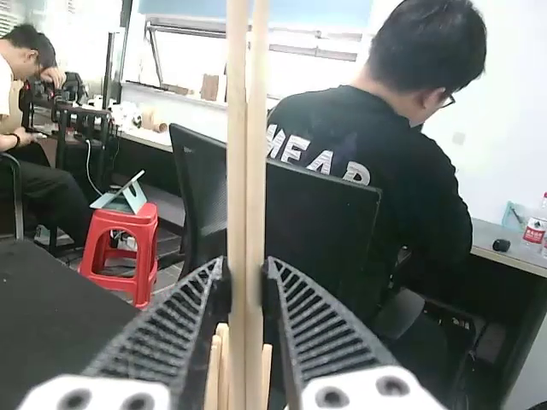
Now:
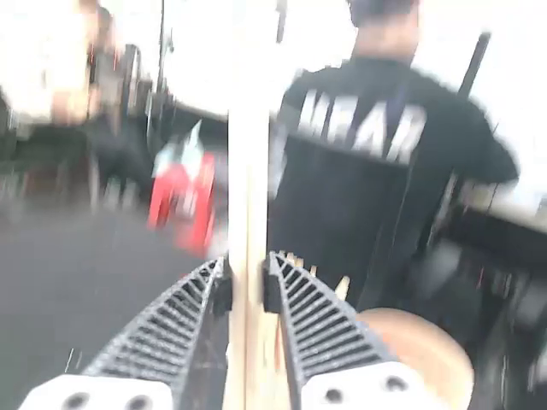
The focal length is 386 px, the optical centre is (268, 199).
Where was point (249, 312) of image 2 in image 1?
moved
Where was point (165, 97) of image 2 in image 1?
[109, 127]
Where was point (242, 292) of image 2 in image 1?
moved
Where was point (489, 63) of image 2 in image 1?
hidden
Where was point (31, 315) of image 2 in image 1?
out of view
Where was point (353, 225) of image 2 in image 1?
[315, 263]
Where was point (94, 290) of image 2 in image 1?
out of view
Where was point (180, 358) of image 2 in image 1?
on the gripper
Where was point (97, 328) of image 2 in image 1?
out of view
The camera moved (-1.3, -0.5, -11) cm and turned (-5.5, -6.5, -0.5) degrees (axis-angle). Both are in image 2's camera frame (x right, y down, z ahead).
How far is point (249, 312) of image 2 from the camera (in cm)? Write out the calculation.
Same point in image 1: it moved, so can't triangulate
Estimated depth: about 13.3 cm
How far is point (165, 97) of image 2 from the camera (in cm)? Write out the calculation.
Same point in image 1: (109, 127)
Lens distortion: small
Corrected for the turn = (109, 127) rotated by (5.5, 6.5, 0.5) degrees = (156, 90)
Shift in x = 156 - 165 = -9 px, too small to triangulate
Estimated depth: about 196.8 cm
